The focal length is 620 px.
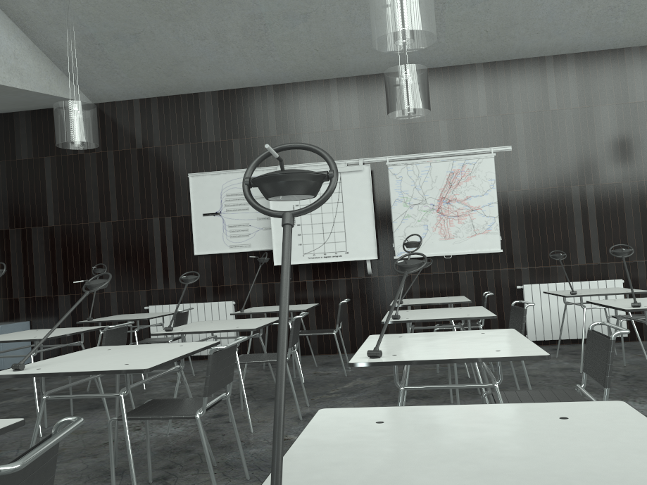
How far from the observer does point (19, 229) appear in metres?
7.93

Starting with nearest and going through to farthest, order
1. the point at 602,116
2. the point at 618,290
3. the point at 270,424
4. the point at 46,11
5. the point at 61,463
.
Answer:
the point at 61,463
the point at 270,424
the point at 618,290
the point at 46,11
the point at 602,116

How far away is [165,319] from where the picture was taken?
7.51 meters

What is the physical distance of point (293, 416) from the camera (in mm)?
4292

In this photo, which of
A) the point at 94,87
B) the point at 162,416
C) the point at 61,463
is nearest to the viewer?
the point at 162,416

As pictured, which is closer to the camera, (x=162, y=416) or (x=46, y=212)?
(x=162, y=416)

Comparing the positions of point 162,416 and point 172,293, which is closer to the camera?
point 162,416

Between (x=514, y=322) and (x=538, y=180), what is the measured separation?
325 cm

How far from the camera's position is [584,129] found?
6965mm

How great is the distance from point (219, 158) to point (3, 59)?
2.47m

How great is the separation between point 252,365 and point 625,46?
544cm

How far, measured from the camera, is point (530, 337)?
22.5 ft

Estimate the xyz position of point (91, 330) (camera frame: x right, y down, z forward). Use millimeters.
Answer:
(-1760, 667, 4738)

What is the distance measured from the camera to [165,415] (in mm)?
2685

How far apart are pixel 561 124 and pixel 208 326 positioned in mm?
4781

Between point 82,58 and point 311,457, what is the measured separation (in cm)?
693

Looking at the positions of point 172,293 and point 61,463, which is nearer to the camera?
point 61,463

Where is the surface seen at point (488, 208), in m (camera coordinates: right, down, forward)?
(1.84, -0.38, 6.95)

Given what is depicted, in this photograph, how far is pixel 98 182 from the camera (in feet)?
25.6

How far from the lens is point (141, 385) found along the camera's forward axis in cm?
597

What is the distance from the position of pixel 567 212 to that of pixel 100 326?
5.01m

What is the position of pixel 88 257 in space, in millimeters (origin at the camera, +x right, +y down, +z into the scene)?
(-2917, 184, 7774)

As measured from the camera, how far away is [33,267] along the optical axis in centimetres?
788
